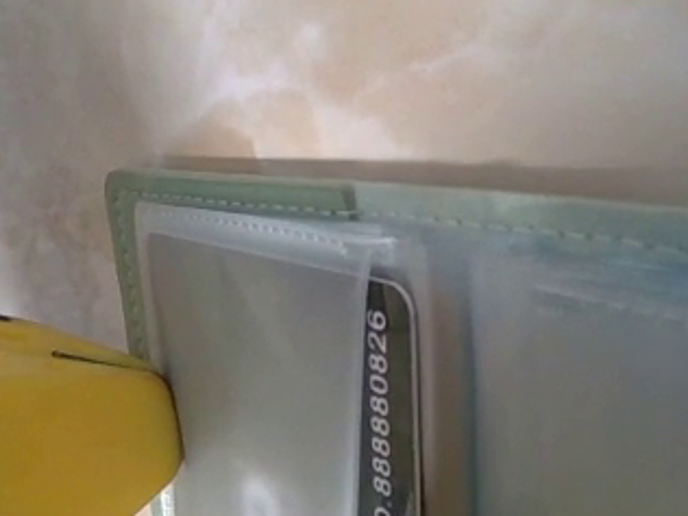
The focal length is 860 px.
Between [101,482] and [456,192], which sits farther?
[101,482]

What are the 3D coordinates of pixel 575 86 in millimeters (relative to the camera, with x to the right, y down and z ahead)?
(20, -14, 72)

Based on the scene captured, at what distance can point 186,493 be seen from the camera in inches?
5.28

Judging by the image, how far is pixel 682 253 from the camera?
0.218 feet

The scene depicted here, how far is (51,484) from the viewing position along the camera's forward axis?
10.7 cm

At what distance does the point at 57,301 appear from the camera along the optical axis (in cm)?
17.5

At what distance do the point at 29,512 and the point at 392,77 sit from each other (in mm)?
68

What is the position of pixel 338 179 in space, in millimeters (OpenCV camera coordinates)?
(-1, -9, 99)

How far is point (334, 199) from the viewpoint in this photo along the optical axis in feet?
0.321

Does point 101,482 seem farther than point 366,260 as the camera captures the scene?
Yes

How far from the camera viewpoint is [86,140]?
14.7 cm

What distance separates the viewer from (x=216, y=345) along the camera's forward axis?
11.9cm

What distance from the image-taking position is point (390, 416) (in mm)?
90

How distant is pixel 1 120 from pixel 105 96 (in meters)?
0.047

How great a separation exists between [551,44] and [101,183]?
93 millimetres

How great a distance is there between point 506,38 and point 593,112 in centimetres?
1.1
